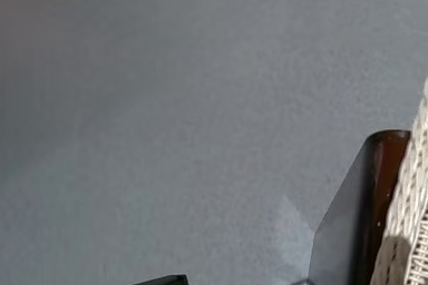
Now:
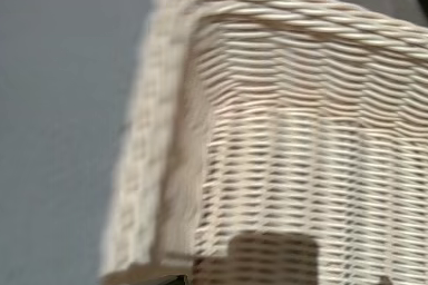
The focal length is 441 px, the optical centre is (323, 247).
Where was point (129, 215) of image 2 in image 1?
[408, 202]
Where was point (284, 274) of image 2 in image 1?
out of view
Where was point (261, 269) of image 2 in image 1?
out of view
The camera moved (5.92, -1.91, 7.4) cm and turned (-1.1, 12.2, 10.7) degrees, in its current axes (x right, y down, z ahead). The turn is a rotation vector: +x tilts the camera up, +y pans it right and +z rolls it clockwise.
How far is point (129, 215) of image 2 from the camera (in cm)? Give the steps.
Match in image 1: (408, 202)
Lens distortion: small
With the camera's turn undone = (408, 202) rotated by (1.1, -12.2, -10.7) degrees = (303, 188)
Disparity in x = 303 - 129 = 174 px
Pixels from centre = 303 - 323 = -20 px
Depth = (focal length · move right - pixels from centre · move ahead) / disparity = (441 · 5.92 - (-20) · 7.4) / 174 = (2610.72 - (-148)) / 174 = 2758.72 / 174 = 15.9 cm
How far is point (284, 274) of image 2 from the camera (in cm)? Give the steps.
Match in image 1: out of view, so can't triangulate
Depth by eye ≈ 22.9 cm
